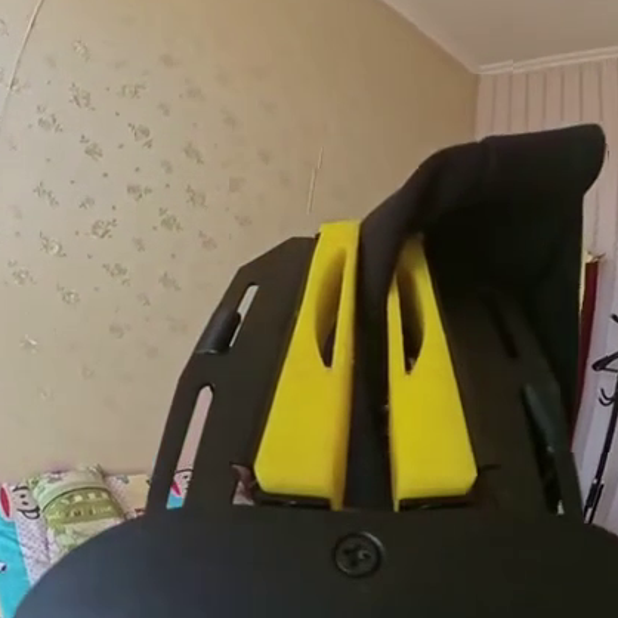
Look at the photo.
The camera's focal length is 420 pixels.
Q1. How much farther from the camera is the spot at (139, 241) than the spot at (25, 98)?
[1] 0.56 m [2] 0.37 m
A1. [2] 0.37 m

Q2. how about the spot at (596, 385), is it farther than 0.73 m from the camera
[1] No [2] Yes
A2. [2] Yes

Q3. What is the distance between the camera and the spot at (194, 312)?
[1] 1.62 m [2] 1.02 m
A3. [1] 1.62 m

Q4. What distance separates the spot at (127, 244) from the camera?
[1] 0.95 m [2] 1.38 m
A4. [2] 1.38 m

